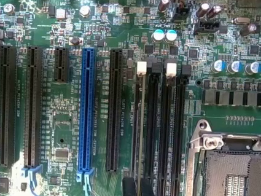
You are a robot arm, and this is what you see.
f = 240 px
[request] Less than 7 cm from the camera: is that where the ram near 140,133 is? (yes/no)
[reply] No
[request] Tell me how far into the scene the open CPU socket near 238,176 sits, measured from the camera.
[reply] Roughly 18.5 cm
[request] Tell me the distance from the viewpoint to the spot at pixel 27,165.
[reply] Roughly 17.3 cm
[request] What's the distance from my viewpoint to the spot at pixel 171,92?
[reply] Roughly 18.4 cm
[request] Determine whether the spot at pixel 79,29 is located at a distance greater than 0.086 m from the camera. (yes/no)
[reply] Yes
